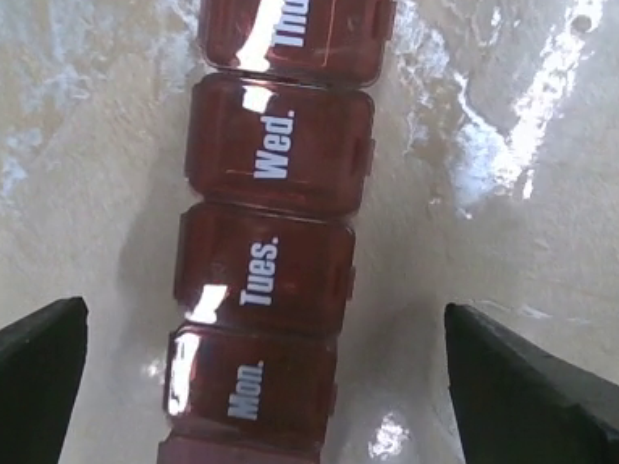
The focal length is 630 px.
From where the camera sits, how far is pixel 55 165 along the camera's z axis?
16.3cm

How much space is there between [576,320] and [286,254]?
3.10 inches

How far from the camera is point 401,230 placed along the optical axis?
160 millimetres

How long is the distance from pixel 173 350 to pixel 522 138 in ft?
0.322

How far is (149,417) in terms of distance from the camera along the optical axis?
6.93 inches

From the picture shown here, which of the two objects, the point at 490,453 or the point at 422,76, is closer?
the point at 490,453

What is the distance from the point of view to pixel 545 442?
91mm

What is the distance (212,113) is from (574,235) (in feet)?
0.308

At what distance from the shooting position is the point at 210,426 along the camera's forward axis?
15.0cm

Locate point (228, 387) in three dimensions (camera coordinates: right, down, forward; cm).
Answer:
(-1.9, 3.6, 14.7)

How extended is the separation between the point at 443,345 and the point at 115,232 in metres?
0.091

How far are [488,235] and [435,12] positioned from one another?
0.056 m

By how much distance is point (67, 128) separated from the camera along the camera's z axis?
161 millimetres

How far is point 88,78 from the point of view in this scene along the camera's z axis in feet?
0.517

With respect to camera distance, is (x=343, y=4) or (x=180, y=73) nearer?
(x=343, y=4)

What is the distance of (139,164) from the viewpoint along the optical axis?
0.161 meters

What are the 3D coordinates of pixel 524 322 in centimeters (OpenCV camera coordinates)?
(5.5, 2.3, 16.3)

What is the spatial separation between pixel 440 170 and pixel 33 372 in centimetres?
10.2

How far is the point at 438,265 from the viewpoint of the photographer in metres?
0.162

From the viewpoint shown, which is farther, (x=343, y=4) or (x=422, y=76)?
(x=422, y=76)

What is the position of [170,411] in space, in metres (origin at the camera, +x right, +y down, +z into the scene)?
(-0.033, 0.043, 0.151)
